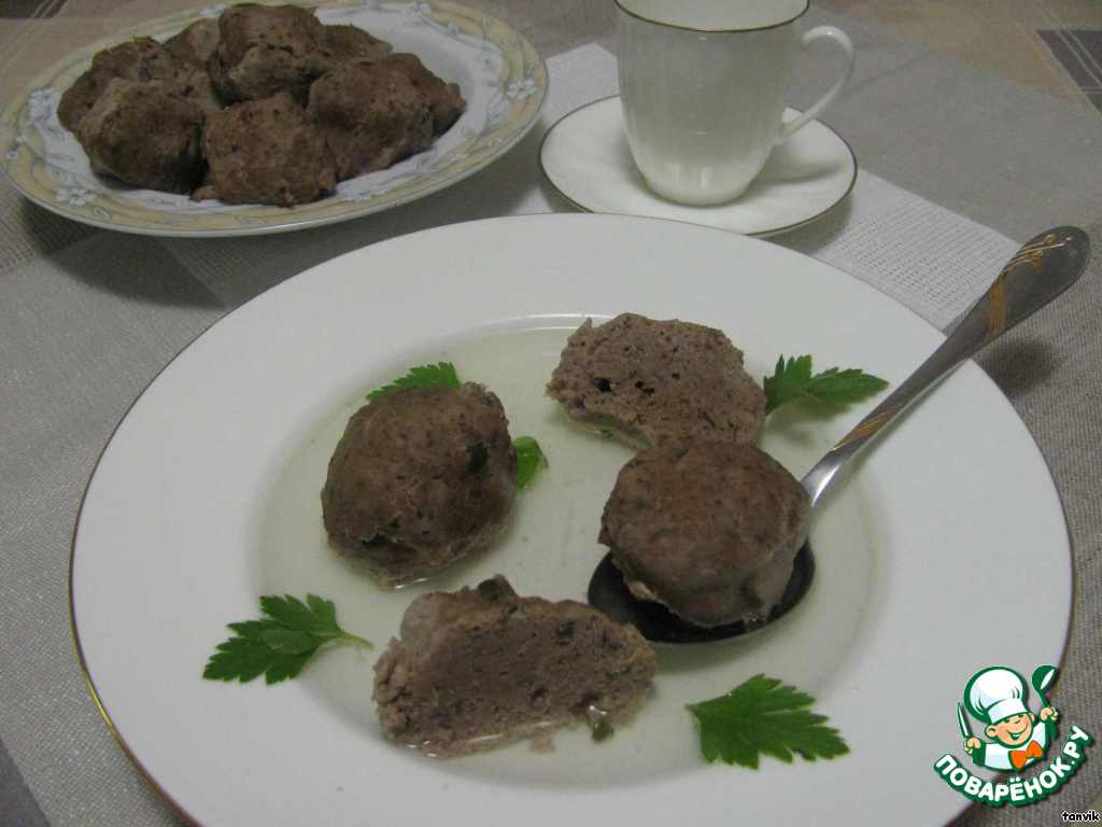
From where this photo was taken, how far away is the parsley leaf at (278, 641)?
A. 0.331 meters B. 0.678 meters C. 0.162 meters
A
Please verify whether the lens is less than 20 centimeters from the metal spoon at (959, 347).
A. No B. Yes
A
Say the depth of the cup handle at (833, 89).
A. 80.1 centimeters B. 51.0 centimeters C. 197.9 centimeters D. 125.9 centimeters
B
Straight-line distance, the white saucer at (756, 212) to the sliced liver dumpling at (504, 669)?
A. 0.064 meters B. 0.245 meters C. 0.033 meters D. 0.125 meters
B
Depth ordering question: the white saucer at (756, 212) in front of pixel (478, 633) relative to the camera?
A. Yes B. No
B
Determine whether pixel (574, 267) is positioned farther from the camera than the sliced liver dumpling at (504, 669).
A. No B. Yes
B
